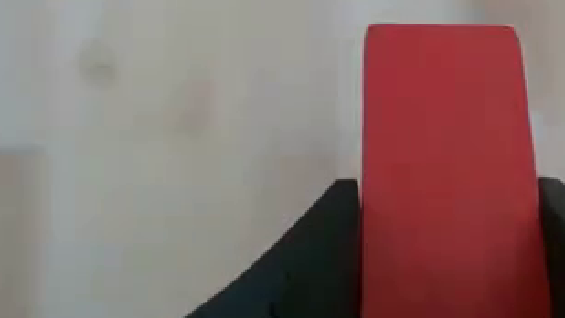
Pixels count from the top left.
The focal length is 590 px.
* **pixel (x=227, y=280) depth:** 18.8 cm
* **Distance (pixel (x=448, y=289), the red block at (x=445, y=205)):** 1.3 cm
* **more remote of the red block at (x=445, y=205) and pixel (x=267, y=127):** Pixel (x=267, y=127)
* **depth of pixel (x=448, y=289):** 8.6 cm
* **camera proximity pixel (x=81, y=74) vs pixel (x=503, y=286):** Pixel (x=503, y=286)
